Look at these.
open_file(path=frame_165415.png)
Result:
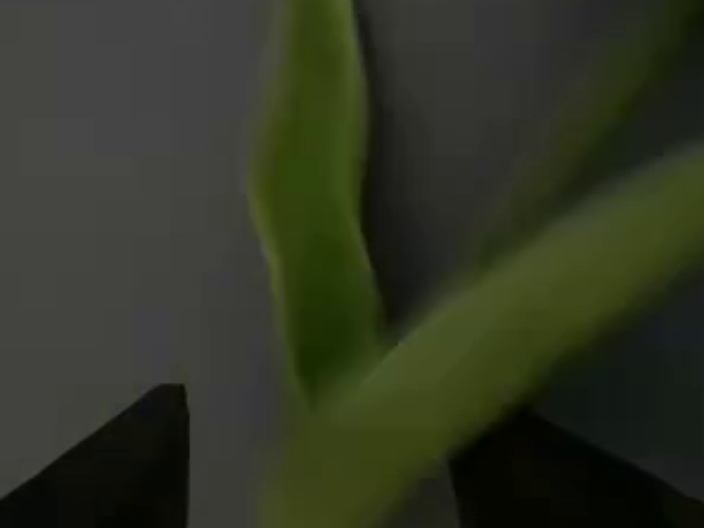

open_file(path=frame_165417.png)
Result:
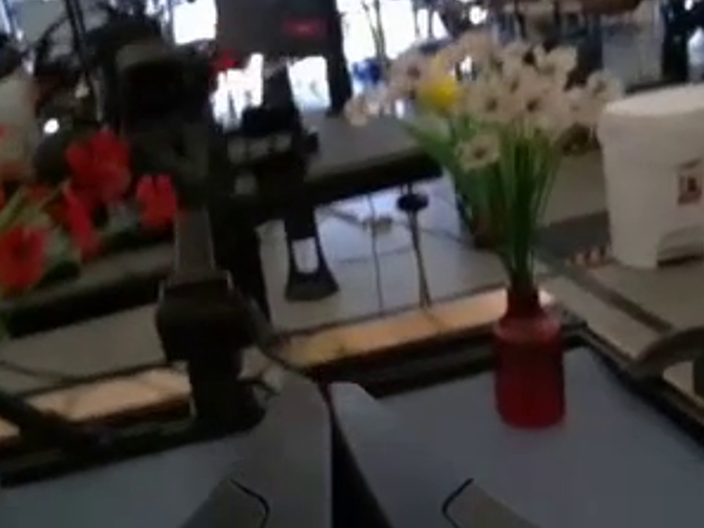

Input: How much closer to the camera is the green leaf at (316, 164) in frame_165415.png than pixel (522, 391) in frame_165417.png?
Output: 56.4 centimeters
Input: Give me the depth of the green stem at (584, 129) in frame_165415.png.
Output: approx. 10.8 centimeters
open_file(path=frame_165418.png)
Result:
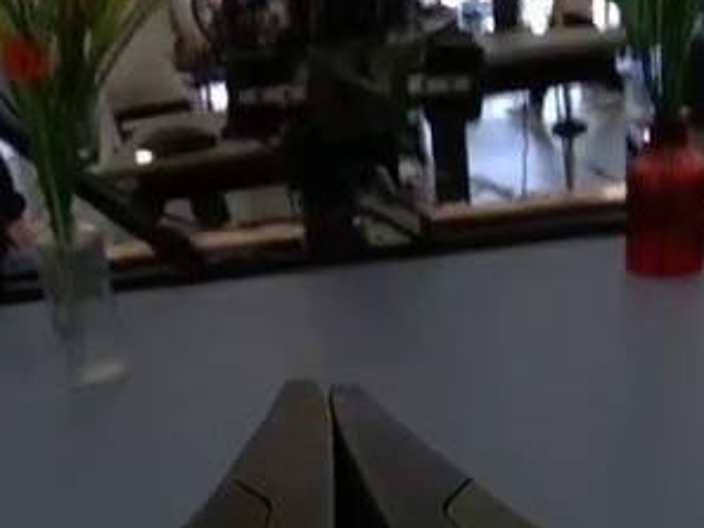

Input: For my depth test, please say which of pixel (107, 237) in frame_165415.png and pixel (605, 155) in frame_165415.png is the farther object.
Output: pixel (107, 237) in frame_165415.png
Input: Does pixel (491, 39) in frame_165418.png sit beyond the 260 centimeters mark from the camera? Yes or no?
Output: no
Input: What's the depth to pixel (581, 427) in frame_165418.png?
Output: approx. 44.4 centimeters
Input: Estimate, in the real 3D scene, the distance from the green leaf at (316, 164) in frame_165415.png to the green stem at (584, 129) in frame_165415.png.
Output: approx. 3.8 centimeters
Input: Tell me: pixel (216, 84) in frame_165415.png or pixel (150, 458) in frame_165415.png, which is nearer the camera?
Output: pixel (150, 458) in frame_165415.png
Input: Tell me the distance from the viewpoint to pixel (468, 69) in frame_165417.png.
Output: approx. 58.4 centimeters
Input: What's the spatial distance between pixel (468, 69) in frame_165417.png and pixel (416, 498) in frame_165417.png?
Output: approx. 54.3 centimeters
